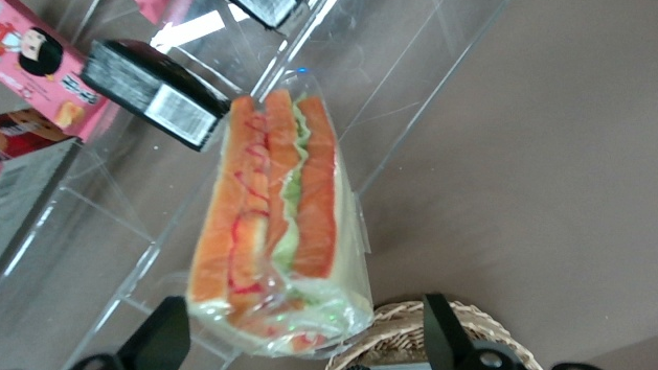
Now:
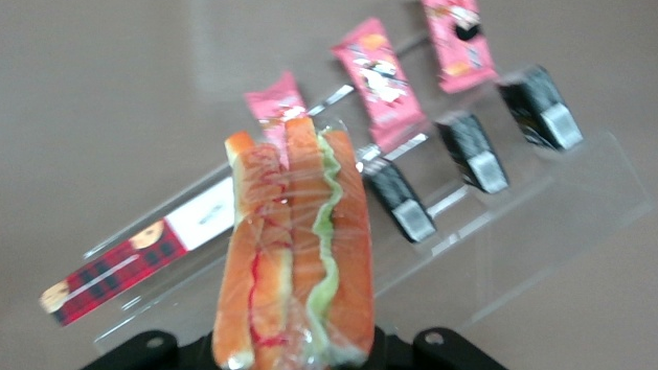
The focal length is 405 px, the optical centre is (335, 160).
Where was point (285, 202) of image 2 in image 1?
moved
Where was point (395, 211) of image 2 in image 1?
[146, 112]
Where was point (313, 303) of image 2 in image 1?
moved
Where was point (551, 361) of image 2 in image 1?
[528, 227]
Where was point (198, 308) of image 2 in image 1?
[76, 315]
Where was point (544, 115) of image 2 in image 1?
out of view
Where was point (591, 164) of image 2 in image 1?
out of view
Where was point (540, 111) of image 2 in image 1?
out of view
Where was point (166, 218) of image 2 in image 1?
out of view
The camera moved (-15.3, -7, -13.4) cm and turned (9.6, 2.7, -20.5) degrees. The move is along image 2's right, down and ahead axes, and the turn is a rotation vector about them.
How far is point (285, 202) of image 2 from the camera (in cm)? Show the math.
In image 1: it moved, so can't triangulate
Depth ≈ 12.6 cm
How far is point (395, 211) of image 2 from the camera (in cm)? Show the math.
In image 1: (146, 112)
Lens distortion: small
Corrected for the turn = (146, 112) rotated by (-9.6, -2.7, 20.5) degrees = (144, 112)
Shift in x = 144 - 395 = -251 px
Pixels from centre = 144 - 335 = -191 px
Depth = (focal length * move right - pixels from centre * move ahead) / shift = (405 * (-15.3) - (-191) * (-13.4)) / (-251) = (-6196.5 - 2559.4) / (-251) = -8755.9 / (-251) = 34.9 cm
